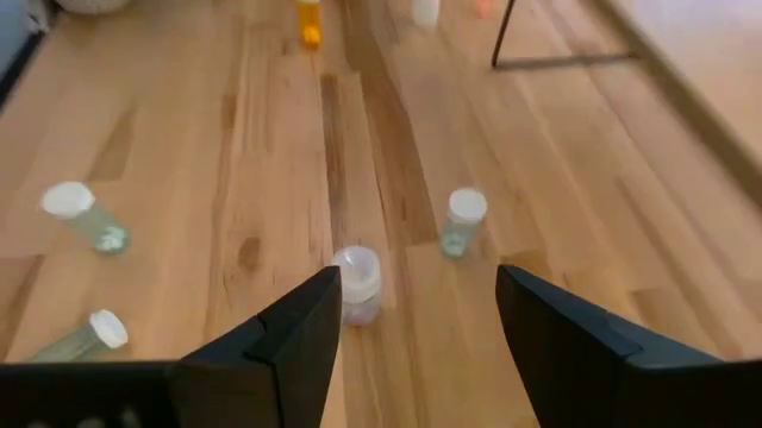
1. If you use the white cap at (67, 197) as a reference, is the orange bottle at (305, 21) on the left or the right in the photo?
right
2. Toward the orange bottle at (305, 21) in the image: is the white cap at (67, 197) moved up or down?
up
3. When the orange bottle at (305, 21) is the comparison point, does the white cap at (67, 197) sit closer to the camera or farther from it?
closer
